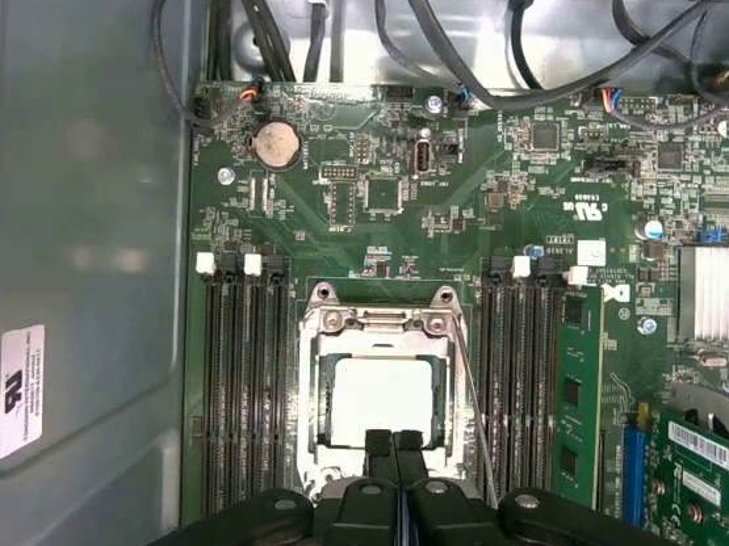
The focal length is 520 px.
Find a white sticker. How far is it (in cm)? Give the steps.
Position in the image: (21, 347)
Endpoints: (19, 448), (22, 330)
Size in the image = sqrt((22 - 19)**2 + (448 - 330)**2) = 118 px
Real size ~ 2.9 cm
Distance = focal length * real size / size in the image = 520 * 2.9 / 118 = 12.8 cm
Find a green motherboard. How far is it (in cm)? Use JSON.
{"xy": [553, 215], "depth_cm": 23.8}
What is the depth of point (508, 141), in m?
0.239
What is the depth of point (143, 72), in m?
0.192
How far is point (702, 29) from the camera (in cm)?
22.8
